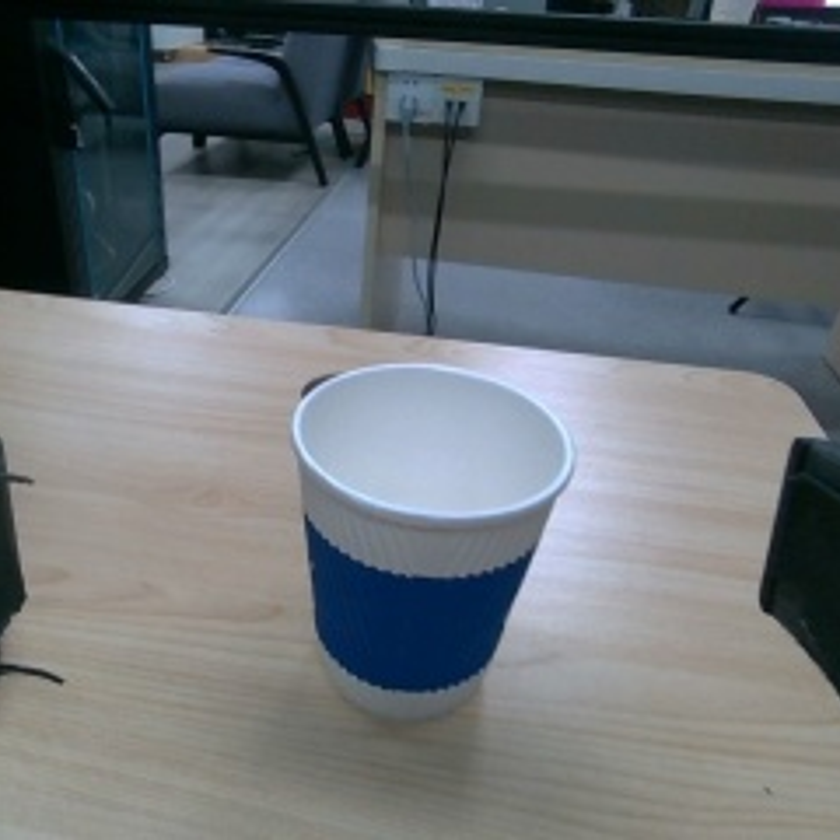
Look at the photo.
need width of the single paper cup
(Unit: centimetres) Return JSON.
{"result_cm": 6}
Before I go further, how long is the single paper cup in centimetres? Return JSON.
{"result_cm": 11}
How far away does the single paper cup sit from the point where this was shot in centimetres? Return JSON.
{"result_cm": 19}
